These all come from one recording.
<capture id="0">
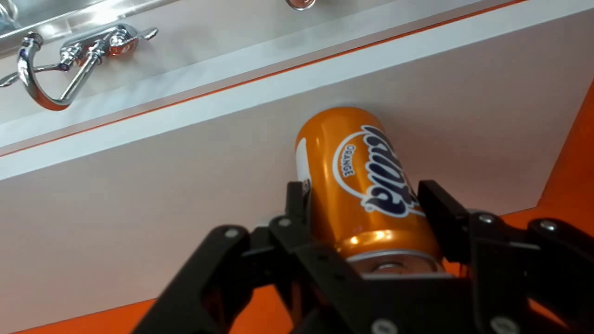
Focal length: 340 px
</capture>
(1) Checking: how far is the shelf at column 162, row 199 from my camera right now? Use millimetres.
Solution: 245 mm.
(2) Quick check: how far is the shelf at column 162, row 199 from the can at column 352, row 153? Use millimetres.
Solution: 154 mm.
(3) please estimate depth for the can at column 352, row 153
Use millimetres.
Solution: 160 mm.
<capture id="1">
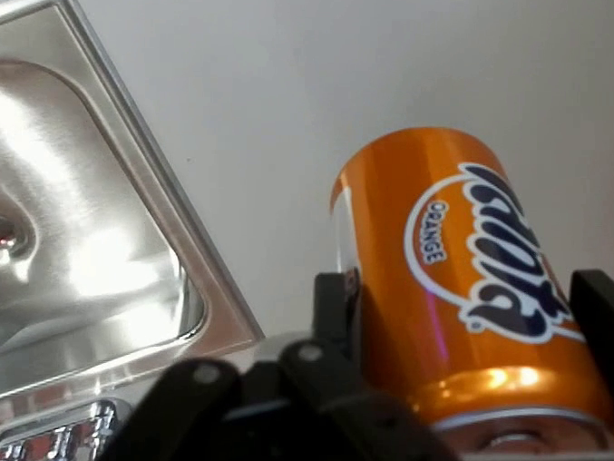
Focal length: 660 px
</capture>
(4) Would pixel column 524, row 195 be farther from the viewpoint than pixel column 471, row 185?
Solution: Yes.
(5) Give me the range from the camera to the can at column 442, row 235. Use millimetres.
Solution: 153 mm.
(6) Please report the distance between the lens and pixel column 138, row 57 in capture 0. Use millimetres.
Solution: 685 mm.
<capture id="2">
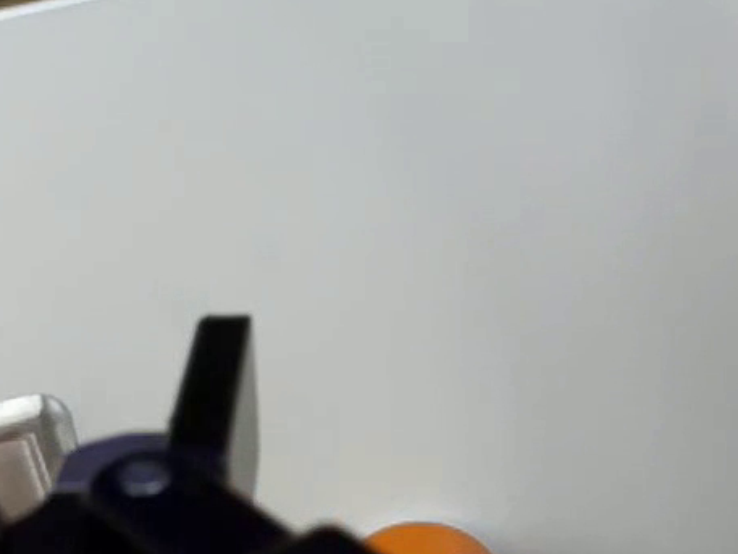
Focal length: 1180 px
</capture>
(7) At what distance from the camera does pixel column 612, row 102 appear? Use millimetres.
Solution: 335 mm.
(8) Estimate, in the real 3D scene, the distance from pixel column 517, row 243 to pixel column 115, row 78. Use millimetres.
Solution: 125 mm.
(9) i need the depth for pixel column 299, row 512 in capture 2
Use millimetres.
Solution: 369 mm.
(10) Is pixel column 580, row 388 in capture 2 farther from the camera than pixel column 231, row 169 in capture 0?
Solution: Yes.
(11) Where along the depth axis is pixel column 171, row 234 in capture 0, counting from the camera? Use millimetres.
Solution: 277 mm.
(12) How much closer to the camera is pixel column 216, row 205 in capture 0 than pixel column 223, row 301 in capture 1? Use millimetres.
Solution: 370 mm.
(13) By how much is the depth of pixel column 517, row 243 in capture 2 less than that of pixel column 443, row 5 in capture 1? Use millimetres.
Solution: 131 mm.
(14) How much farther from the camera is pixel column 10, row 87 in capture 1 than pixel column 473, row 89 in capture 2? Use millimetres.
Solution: 254 mm.
